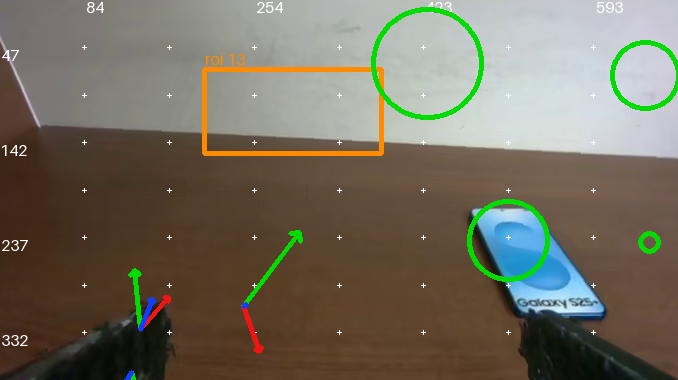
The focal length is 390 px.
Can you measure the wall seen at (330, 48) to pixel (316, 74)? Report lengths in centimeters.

approx. 4.3 centimeters

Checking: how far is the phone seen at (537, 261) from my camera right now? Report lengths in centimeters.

approx. 36.1 centimeters

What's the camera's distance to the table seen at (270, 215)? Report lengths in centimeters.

approx. 44.1 centimeters

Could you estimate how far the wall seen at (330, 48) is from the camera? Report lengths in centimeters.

approx. 56.2 centimeters

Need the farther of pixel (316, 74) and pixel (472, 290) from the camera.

pixel (316, 74)

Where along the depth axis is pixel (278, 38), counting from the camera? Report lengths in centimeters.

approx. 56.3 centimeters

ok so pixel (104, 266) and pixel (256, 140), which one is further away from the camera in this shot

pixel (256, 140)

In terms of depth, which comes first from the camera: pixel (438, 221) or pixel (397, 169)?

pixel (438, 221)

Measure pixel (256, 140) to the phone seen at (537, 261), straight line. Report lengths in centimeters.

approx. 44.4 centimeters

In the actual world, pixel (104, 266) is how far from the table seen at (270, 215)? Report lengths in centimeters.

approx. 16.6 centimeters

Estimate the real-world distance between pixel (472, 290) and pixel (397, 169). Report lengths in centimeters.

approx. 23.9 centimeters

